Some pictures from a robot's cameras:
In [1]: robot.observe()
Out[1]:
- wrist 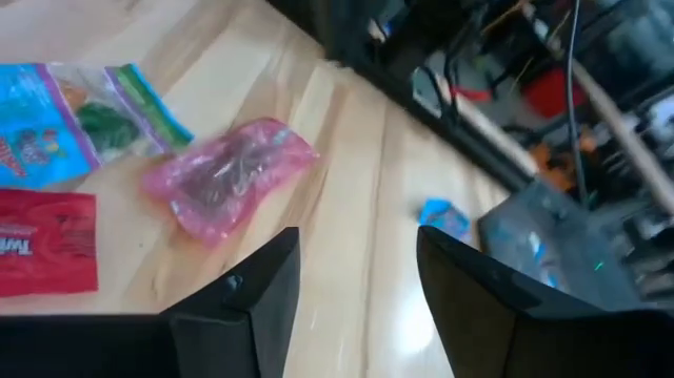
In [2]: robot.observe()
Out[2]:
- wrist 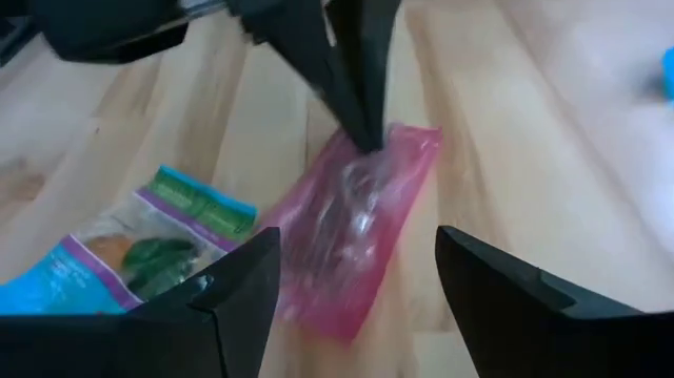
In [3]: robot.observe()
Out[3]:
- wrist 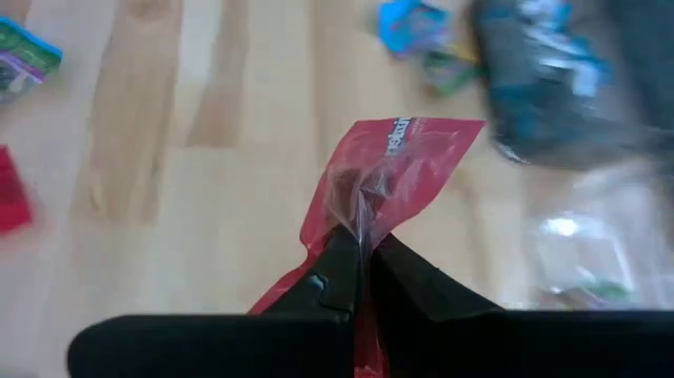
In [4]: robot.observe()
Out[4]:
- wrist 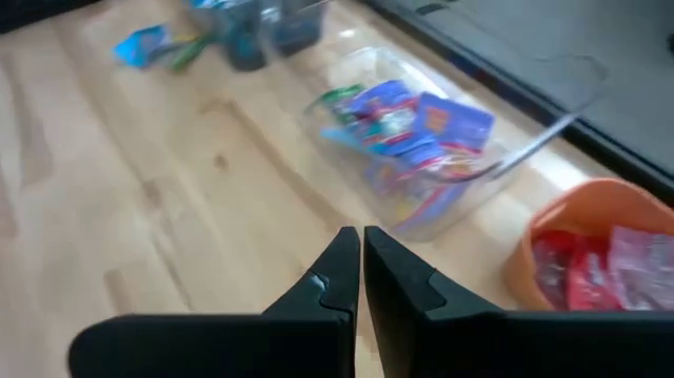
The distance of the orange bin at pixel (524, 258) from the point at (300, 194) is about 7.0in.
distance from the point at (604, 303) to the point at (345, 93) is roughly 10.6in
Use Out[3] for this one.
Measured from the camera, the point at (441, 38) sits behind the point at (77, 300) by 4.6in.
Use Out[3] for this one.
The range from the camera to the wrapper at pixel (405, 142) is 4.6in.
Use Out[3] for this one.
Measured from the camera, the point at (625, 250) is 11.2in away.
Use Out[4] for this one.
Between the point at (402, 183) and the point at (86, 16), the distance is 19.2in.
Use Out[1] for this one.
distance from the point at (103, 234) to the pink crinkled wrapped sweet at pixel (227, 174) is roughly 3.2in
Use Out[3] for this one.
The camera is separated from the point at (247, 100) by 9.0in.
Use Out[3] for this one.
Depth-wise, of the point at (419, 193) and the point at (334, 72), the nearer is the point at (419, 193).
